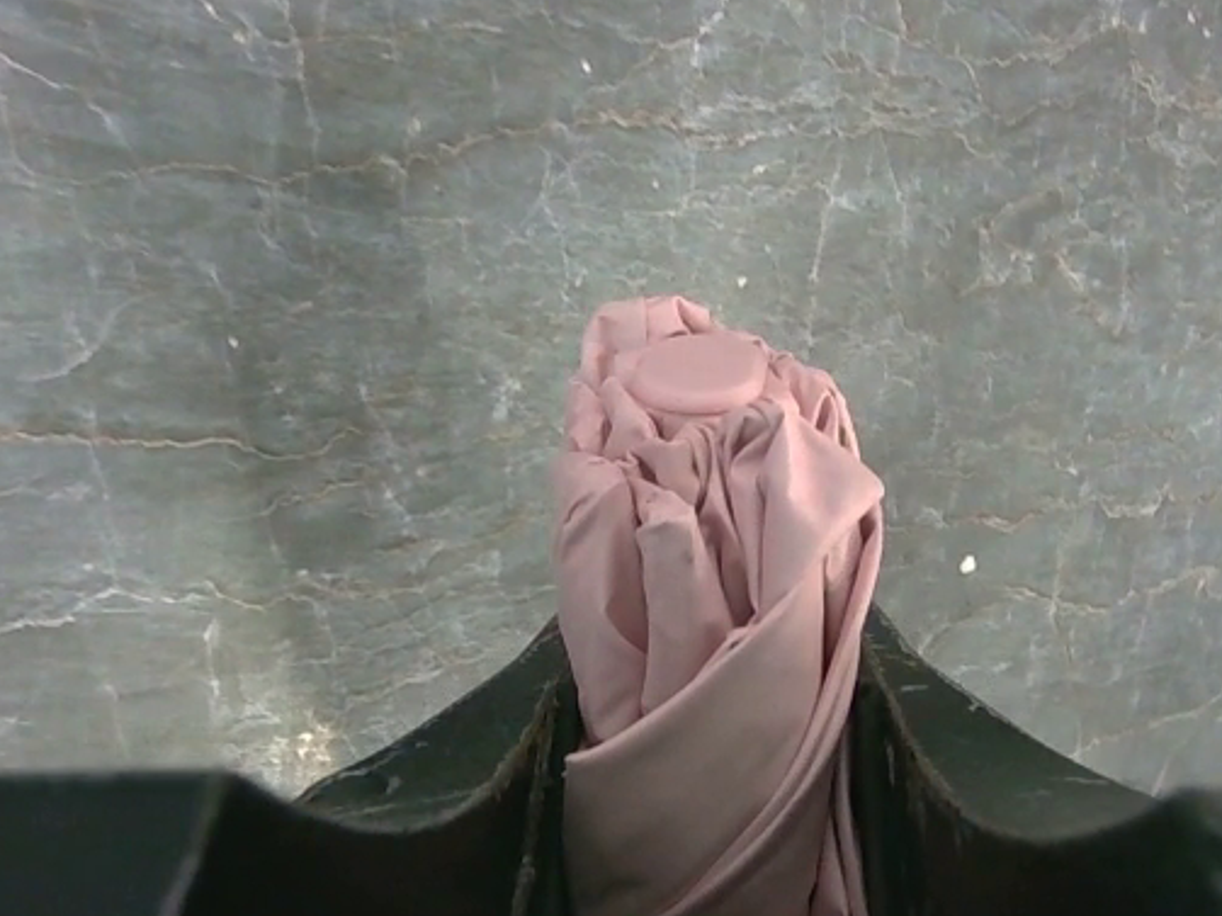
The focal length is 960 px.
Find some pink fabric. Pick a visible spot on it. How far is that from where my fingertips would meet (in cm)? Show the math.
Where the fingertips would meet: at (725, 614), depth ~ 14.9 cm
Pink fabric: at (715, 487), depth ~ 9.9 cm
Forward = object depth - fingertip depth = 9.9 - 14.9 = -5.0 cm
Right of the fingertips ~ 0.0 cm
Down from the fingertips ~ -2.0 cm
Straight-line distance = sqrt(forward**2 + right**2 + down**2) = sqrt((-5.0)**2 + 0.0**2 + (-2.0)**2) = 5.4 cm
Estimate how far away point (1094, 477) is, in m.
0.349
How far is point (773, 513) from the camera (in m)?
0.096
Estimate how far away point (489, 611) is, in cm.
22.6
